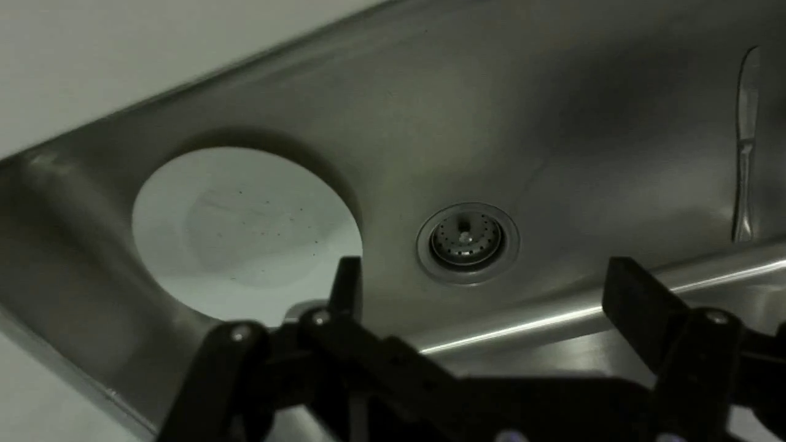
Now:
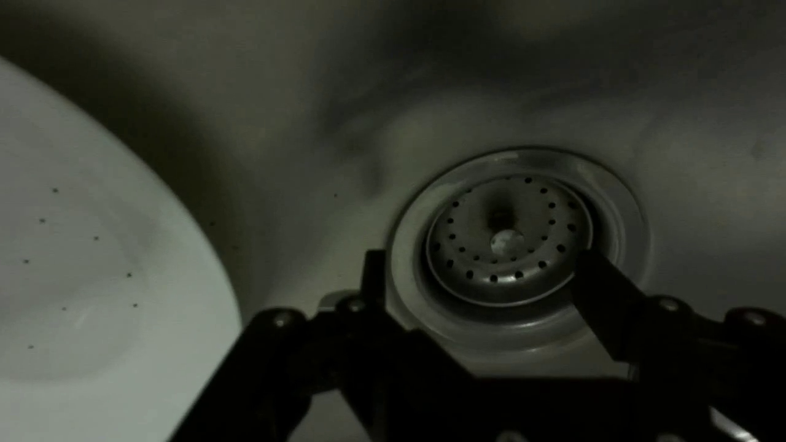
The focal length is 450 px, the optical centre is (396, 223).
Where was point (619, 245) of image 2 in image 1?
[509, 240]
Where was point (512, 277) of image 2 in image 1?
[467, 252]
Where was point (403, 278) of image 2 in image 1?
[422, 249]
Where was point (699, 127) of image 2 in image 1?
[533, 199]
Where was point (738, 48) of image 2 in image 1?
[543, 176]
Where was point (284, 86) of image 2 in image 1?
[390, 178]
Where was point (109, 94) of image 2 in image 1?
[327, 177]
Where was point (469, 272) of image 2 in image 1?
[449, 249]
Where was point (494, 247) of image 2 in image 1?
[460, 238]
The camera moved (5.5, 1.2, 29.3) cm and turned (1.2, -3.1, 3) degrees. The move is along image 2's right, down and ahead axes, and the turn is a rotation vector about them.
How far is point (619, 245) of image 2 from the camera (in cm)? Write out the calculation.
In image 1: (509, 240)
Lens distortion: small
With the camera's turn undone = (509, 240) rotated by (-1.2, 3.1, -3) degrees = (536, 243)
Parallax in x = 536 - 619 = -83 px
Pixels from centre = 536 - 396 = 140 px
Depth = (focal length · move right - pixels from centre · move ahead) / parallax = (450 · 5.5 - 140 · 29.3) / (-83) = (2475 - 4102) / (-83) = -1627 / (-83) = 19.6 cm
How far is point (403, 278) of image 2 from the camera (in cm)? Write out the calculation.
In image 1: (422, 249)
Lens distortion: small
With the camera's turn undone = (422, 249) rotated by (-1.2, 3.1, -3) degrees = (448, 257)
Parallax in x = 448 - 403 = 45 px
Pixels from centre = 448 - 396 = 52 px
Depth = (focal length · move right - pixels from centre · move ahead) / parallax = (450 · 5.5 - 52 · 29.3) / 45 = (2475 - 1523.6) / 45 = 951.4 / 45 = 21.1 cm
